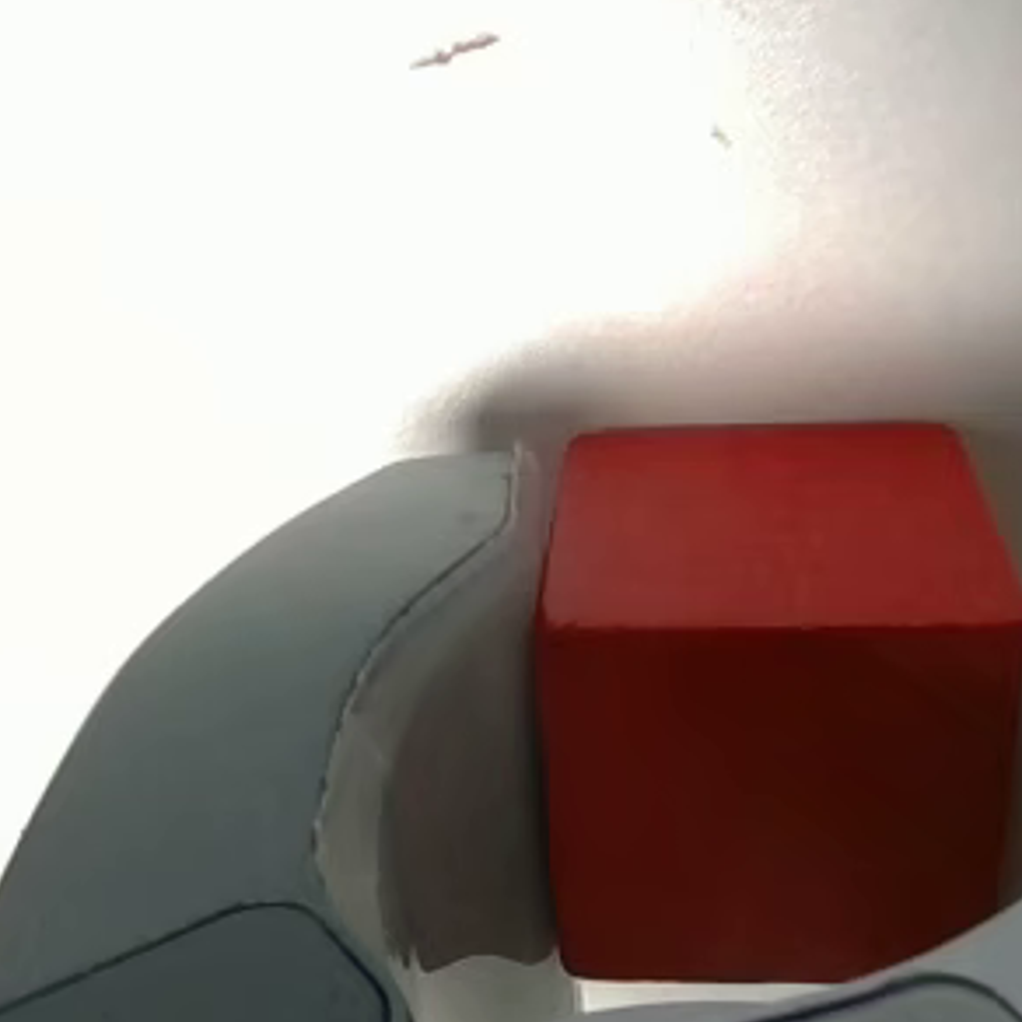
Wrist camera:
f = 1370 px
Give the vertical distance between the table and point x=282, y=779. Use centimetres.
7

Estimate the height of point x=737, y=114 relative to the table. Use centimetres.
0

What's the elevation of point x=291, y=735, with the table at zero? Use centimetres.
7

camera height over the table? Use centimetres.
13

